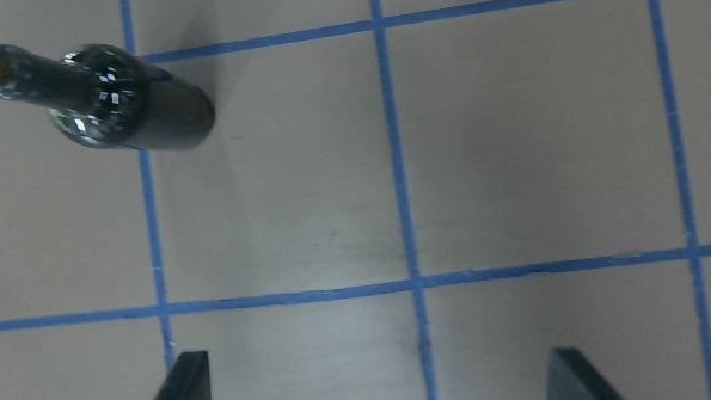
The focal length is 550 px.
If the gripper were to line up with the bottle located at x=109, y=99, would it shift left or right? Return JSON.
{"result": "left"}

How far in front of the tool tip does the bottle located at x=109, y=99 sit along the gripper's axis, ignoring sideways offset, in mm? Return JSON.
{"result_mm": 194}

